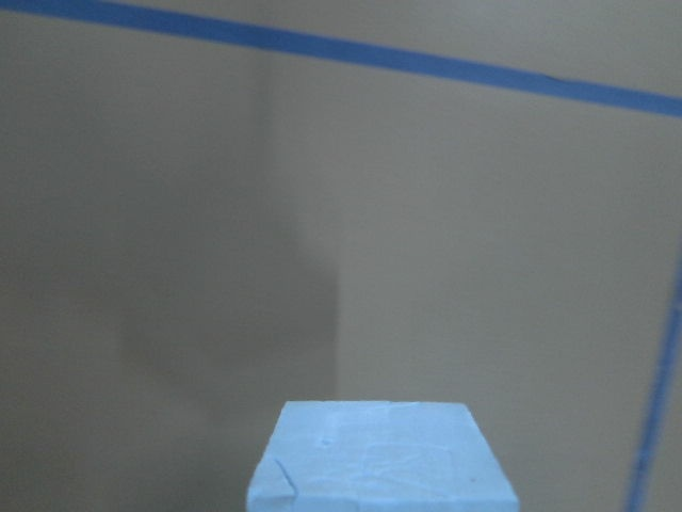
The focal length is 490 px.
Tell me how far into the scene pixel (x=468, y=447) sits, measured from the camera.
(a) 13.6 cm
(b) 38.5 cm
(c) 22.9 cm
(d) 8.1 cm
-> a
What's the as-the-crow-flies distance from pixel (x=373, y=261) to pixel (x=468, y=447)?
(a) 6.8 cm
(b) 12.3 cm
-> b
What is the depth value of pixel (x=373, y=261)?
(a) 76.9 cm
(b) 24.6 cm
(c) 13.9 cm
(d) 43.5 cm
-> b
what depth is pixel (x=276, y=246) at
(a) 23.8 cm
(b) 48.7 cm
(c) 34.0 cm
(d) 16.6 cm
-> a
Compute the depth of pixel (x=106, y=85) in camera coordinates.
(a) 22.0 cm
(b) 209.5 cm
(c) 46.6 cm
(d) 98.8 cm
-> a
